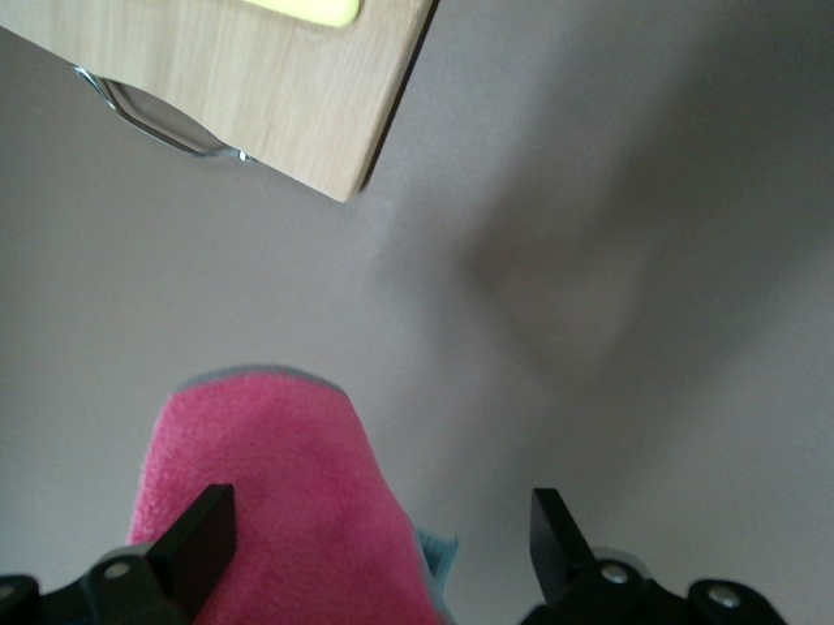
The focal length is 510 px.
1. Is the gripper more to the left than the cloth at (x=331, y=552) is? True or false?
false
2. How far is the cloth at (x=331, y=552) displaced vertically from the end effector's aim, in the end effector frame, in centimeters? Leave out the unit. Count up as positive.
-0.9
